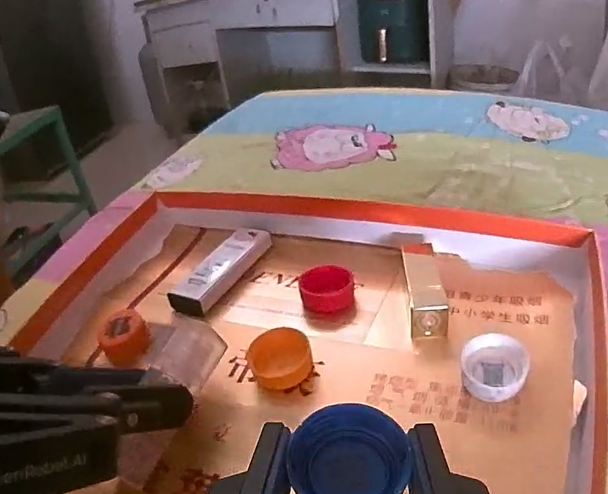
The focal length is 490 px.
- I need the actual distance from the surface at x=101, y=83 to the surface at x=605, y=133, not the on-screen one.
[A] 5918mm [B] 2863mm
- [B] 2863mm
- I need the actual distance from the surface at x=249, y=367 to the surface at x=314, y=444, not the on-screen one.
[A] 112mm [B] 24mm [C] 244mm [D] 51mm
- [A] 112mm
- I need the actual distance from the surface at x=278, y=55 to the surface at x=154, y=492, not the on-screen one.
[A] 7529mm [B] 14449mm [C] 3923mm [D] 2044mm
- [D] 2044mm
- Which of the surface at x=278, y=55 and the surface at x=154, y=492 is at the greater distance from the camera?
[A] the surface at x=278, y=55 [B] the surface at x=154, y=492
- [A] the surface at x=278, y=55
